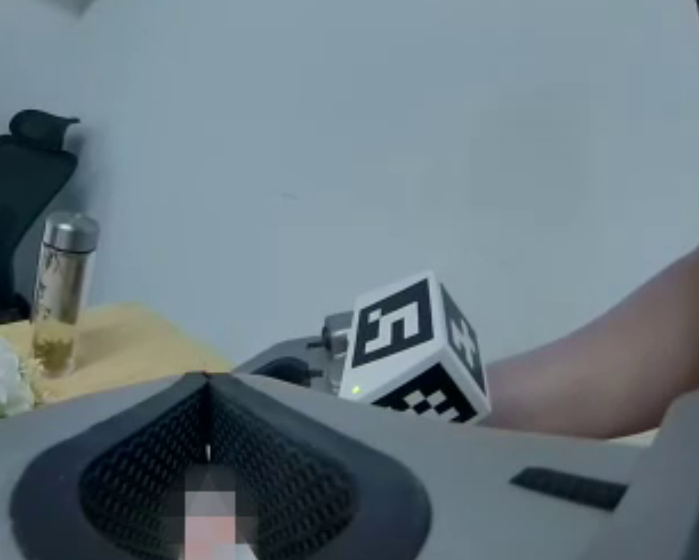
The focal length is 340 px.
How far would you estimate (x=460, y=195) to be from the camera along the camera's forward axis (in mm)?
764

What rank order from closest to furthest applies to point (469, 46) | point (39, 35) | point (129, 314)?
point (129, 314), point (469, 46), point (39, 35)

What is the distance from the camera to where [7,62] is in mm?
745

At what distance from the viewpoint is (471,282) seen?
78.6 centimetres

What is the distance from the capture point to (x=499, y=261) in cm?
76.7

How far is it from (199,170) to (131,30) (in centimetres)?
70.4

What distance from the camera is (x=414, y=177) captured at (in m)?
0.779

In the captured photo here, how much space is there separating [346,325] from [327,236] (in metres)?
0.618

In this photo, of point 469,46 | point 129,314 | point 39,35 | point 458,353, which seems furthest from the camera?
point 39,35

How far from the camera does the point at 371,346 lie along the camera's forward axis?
0.691ft

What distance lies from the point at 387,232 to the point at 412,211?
71 mm

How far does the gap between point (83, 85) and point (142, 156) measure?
55.9 centimetres

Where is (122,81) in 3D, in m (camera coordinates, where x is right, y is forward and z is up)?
(-0.791, 0.933, 0.730)

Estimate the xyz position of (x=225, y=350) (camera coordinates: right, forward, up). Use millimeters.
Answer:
(-341, 960, -214)

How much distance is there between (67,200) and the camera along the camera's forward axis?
108.7 centimetres

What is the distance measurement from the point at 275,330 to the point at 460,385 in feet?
2.505

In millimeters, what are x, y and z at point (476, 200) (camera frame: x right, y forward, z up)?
(273, 757, 158)

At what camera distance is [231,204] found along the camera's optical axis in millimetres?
896

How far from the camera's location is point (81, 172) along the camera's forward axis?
1041mm

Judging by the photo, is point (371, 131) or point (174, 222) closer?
point (371, 131)

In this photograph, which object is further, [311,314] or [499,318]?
[311,314]

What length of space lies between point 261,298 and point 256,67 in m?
0.642

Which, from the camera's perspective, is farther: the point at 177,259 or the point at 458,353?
the point at 177,259
